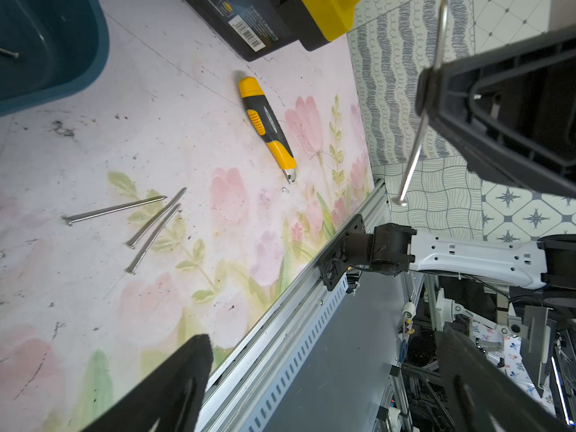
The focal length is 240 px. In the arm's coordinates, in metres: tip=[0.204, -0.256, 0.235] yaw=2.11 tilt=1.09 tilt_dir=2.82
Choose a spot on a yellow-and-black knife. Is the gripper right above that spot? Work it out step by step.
Yellow-and-black knife: pixel (261, 113)
Going straight down, the gripper lands at: (123, 293)
Error right in the picture ≈ 0.121 m
Error up in the picture ≈ 0.207 m
Picture right, in the arm's axes = (cos(yaw), sin(yaw)) = (cos(2.11), sin(2.11)) = (-0.513, 0.858)
Picture up, in the arm's axes = (-sin(yaw), cos(yaw)) = (-0.858, -0.513)
Move = error right × picture right + error up × picture up = 0.121 × (-0.513, 0.858) + 0.207 × (-0.858, -0.513) = (-0.240, -0.002) m
New position = tip + move = (0.204, -0.256) + (-0.240, -0.002) = (-0.036, -0.258) m
Length of the move = √((-0.240)² + (-0.002)²) = 0.240 m
Lined up (within 0.02 m)? 0.240 ≥ 0.02, so no
